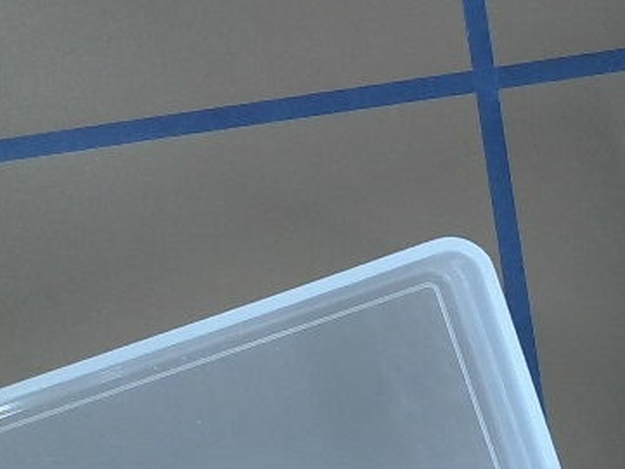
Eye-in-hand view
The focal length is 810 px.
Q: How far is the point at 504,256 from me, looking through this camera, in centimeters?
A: 34.8
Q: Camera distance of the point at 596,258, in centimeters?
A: 34.3
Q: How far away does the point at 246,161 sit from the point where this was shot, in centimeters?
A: 36.3
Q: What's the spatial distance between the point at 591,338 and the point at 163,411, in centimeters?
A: 19.0
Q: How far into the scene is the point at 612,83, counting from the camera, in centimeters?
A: 34.6
